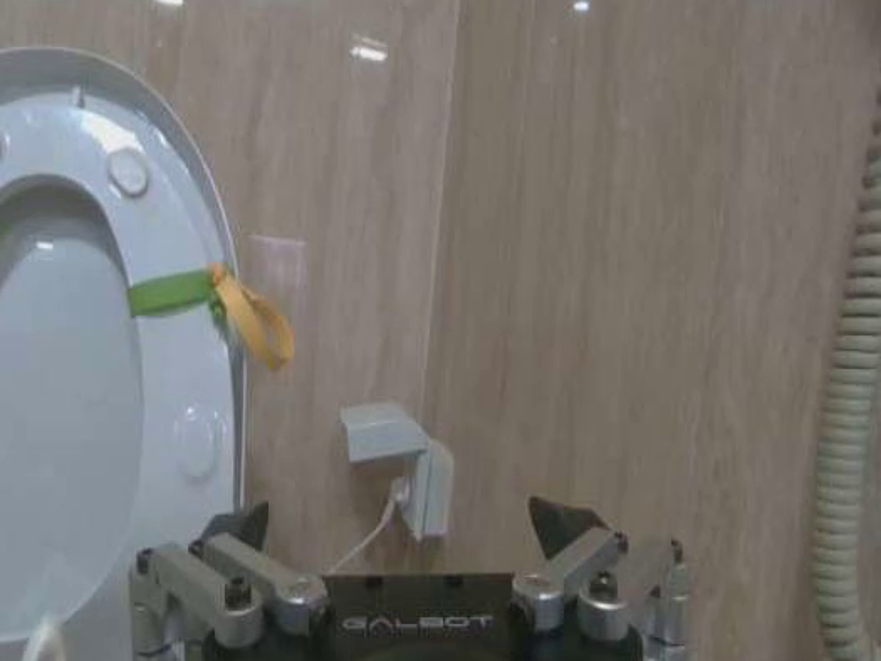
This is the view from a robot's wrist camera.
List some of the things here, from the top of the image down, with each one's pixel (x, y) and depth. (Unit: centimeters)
1. green and yellow strap: [265, 333]; 48.9 cm
2. white plastic wall bracket: [381, 430]; 75.9 cm

